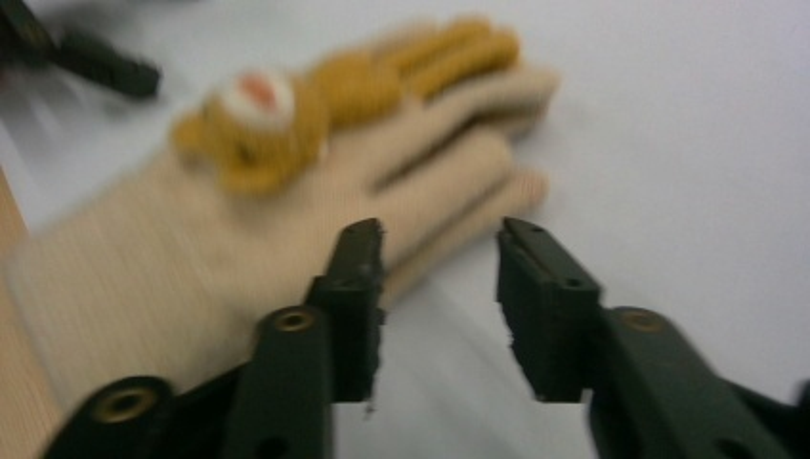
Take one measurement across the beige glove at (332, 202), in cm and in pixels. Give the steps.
Real span ≈ 18.2 cm
Opposite edges: (29, 331), (536, 116)
Span in pixels = √((536 - 29)² + (331 - 116)²) = 551 px
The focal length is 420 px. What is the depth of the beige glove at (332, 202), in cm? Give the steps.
Distance = focal length · real span / span in pixels = 420 · 18.2 / 551 = 13.9 cm
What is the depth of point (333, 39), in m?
0.219
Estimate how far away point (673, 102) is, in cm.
17.8
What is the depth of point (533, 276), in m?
0.075
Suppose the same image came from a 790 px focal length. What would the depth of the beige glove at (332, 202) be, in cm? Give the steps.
Distance = focal length · real span / span in pixels = 790 · 18.2 / 551 = 26.1 cm
